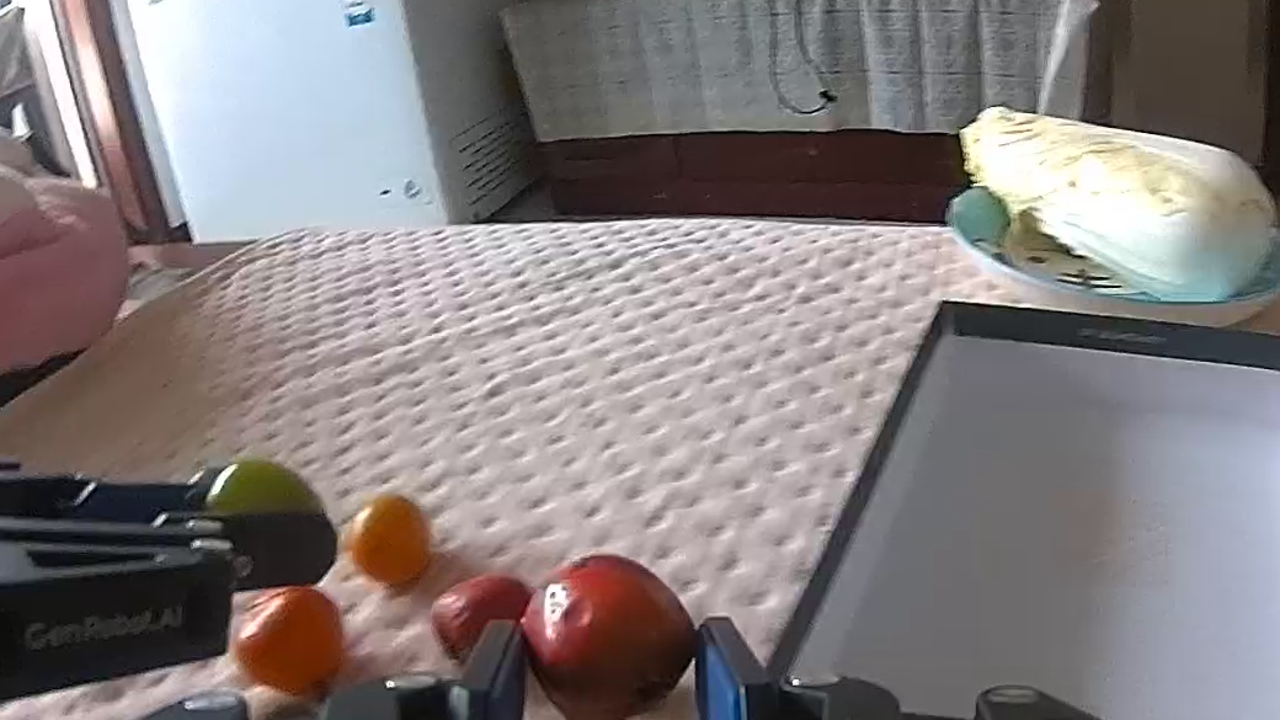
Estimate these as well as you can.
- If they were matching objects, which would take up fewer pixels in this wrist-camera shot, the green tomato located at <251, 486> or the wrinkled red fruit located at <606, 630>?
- the green tomato
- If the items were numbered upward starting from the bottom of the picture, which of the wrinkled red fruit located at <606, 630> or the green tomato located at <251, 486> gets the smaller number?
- the wrinkled red fruit
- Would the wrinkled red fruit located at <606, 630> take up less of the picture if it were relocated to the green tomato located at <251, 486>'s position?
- yes
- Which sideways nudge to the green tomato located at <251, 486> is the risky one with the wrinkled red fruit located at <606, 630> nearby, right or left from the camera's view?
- right
